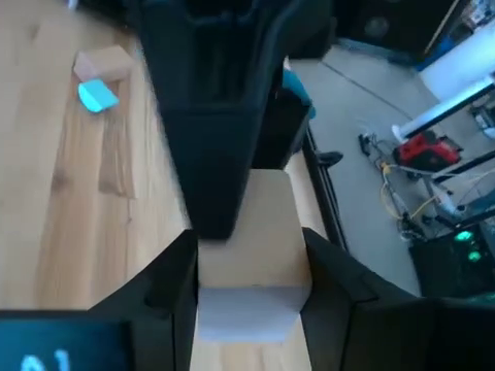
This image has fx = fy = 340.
| the tan wooden block located at <104, 63> est. width | 3.7 centimeters. |
| longest extent of the tan wooden block located at <104, 63> | 7.4 centimeters. |
| estimated depth of the tan wooden block located at <104, 63> | 39.6 centimeters. |
